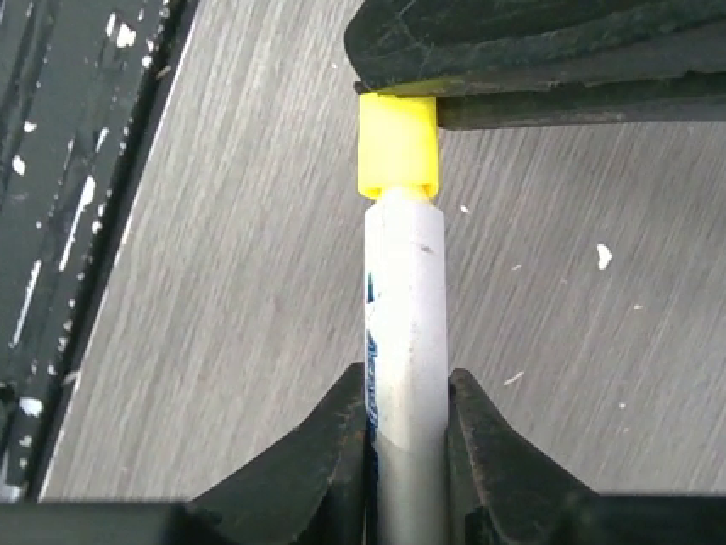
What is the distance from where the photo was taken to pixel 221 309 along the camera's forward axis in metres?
0.316

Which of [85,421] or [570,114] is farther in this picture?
[85,421]

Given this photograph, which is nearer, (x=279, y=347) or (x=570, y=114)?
(x=570, y=114)

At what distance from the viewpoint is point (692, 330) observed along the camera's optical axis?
1.016 ft

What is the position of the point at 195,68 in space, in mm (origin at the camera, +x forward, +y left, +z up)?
(300, 66, 81)

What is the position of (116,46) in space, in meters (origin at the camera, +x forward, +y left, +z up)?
(0.299, 0.096, 0.089)

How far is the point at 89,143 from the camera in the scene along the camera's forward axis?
0.306 meters

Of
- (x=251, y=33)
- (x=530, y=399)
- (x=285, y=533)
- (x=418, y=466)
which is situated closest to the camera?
(x=285, y=533)

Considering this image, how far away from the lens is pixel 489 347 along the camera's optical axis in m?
0.314

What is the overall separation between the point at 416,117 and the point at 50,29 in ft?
0.776

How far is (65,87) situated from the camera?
302 millimetres

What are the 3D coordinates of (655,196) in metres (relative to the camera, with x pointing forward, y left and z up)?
(0.301, -0.124, 0.032)

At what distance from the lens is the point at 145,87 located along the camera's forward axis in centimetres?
30.2

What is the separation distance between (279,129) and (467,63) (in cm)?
21.1

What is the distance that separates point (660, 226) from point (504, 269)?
0.069 metres

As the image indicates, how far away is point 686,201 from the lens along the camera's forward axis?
0.988 feet

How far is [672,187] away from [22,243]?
271mm

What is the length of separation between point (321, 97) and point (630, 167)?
131mm

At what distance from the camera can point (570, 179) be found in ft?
0.990

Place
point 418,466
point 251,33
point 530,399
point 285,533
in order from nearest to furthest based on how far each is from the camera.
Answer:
point 285,533 → point 418,466 → point 251,33 → point 530,399

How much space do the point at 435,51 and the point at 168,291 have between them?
233 mm

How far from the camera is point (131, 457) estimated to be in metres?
0.328

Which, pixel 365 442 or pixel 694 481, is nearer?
pixel 365 442
